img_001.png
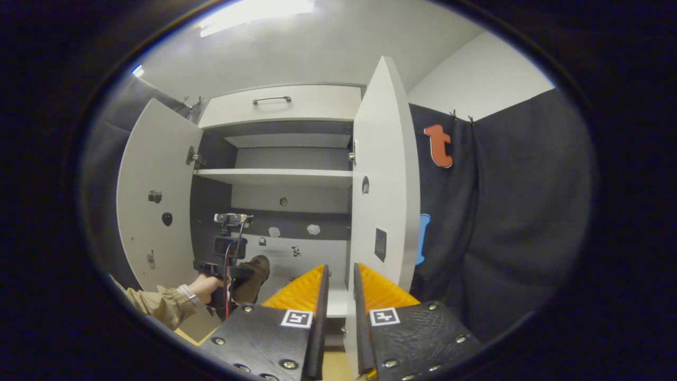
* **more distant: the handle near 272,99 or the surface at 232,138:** surface at 232,138
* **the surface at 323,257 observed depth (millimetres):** 636
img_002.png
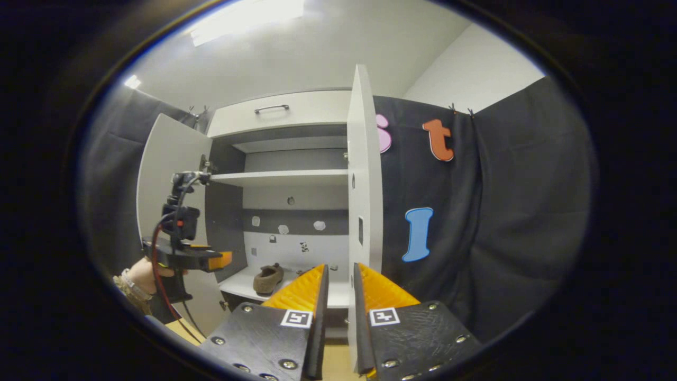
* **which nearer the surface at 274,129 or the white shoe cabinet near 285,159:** surface at 274,129
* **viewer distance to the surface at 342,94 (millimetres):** 462
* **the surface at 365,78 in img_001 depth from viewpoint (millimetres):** 1481
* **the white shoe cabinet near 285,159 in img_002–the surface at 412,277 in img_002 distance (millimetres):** 893
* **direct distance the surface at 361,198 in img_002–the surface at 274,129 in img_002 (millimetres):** 407
